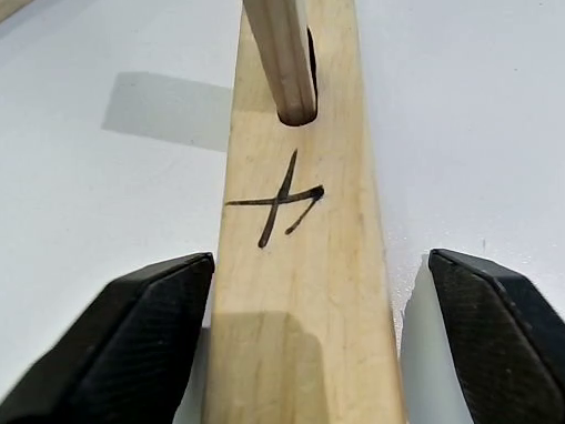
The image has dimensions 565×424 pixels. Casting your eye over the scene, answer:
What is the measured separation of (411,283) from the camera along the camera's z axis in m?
0.098

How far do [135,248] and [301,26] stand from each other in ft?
0.282

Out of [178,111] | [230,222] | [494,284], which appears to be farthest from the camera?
[178,111]

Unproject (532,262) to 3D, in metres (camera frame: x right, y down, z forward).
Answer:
(0.075, 0.015, 0.095)

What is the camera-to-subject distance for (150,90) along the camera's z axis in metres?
0.154

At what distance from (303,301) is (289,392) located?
2.0cm

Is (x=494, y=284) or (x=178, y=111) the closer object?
(x=494, y=284)

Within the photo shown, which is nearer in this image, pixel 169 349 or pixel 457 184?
pixel 169 349

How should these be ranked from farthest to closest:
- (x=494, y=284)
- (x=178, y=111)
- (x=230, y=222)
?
1. (x=178, y=111)
2. (x=230, y=222)
3. (x=494, y=284)

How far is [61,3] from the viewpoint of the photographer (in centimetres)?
19.4

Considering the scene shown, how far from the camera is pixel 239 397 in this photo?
0.229 ft

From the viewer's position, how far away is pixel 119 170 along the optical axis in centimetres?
13.6

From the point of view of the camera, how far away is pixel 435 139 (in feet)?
0.392

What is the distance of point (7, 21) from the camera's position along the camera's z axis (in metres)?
0.194

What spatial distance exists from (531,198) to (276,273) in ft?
0.287

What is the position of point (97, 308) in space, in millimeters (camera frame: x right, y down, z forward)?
(-36, 19, 68)

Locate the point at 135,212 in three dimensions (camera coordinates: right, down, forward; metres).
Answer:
(-0.052, 0.001, 0.126)

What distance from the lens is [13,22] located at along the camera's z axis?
192mm

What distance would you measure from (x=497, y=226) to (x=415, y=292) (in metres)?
0.034

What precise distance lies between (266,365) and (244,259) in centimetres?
2.7

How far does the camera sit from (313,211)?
0.290 feet
